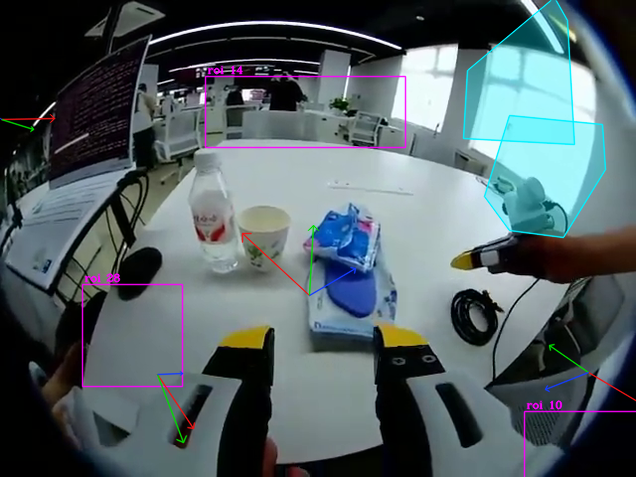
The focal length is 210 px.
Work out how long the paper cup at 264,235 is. 9.2 cm
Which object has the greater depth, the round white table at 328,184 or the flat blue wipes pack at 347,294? the round white table
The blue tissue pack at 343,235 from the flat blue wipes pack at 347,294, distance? 10.2 cm
